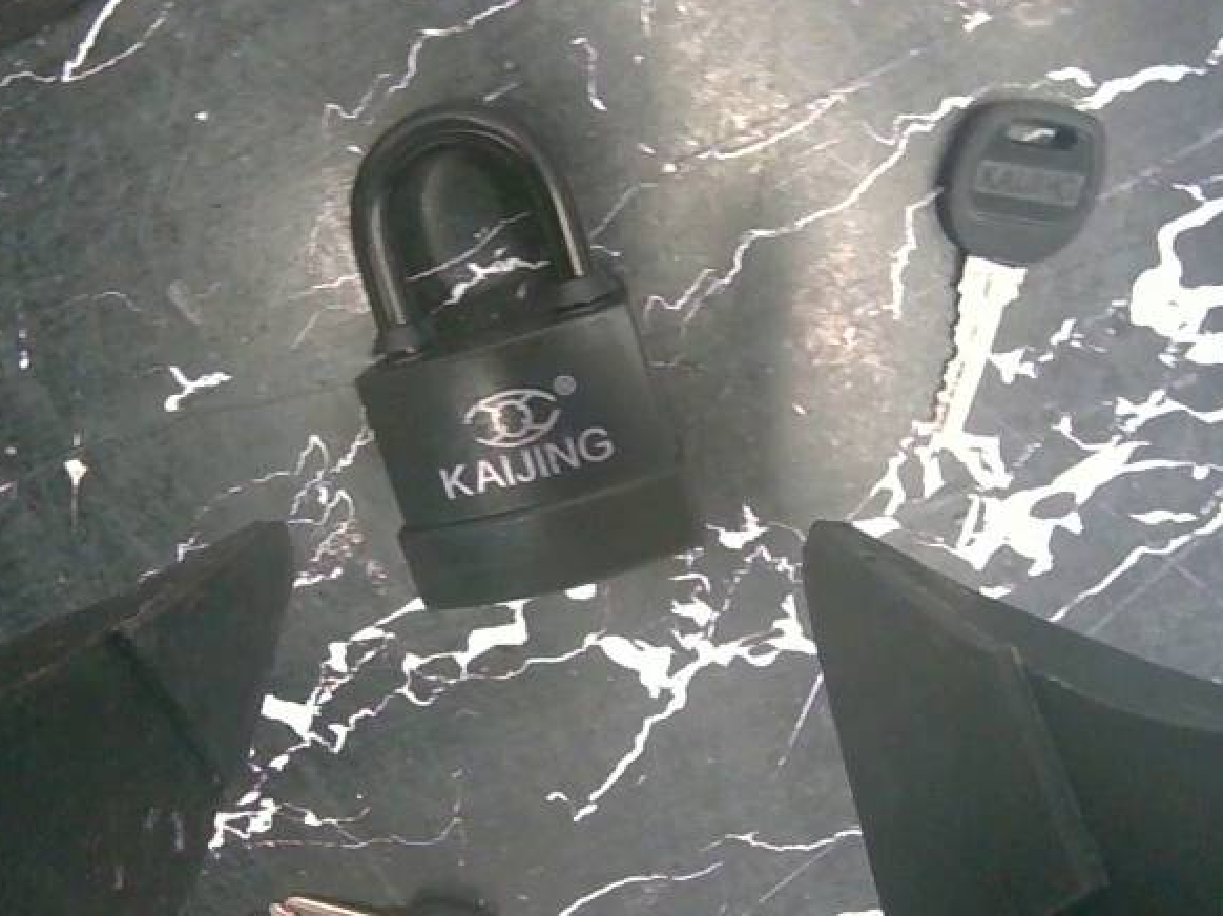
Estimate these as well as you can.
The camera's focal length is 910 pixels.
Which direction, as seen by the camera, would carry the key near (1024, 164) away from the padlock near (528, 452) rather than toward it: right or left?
right
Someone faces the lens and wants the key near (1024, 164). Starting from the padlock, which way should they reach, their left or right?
left
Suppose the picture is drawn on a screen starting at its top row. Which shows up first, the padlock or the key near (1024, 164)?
the key
